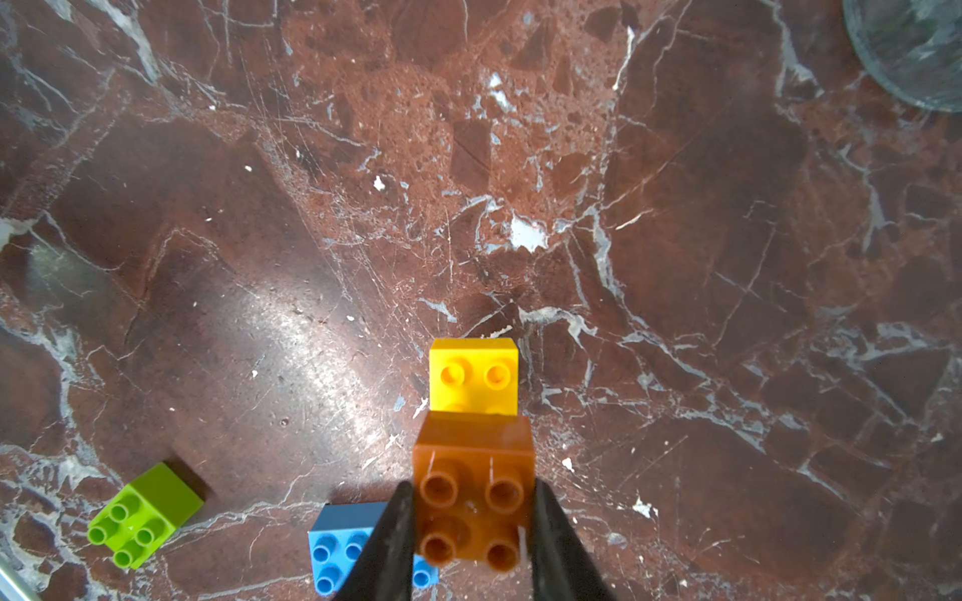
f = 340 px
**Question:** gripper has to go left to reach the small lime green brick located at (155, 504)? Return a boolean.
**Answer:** true

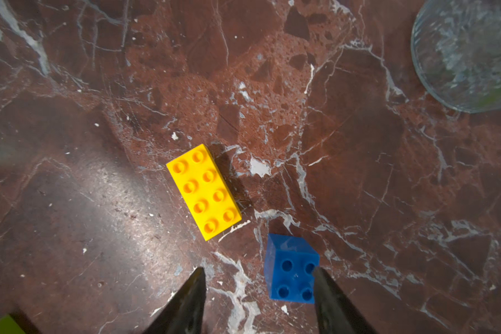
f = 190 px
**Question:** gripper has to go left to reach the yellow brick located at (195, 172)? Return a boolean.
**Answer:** true

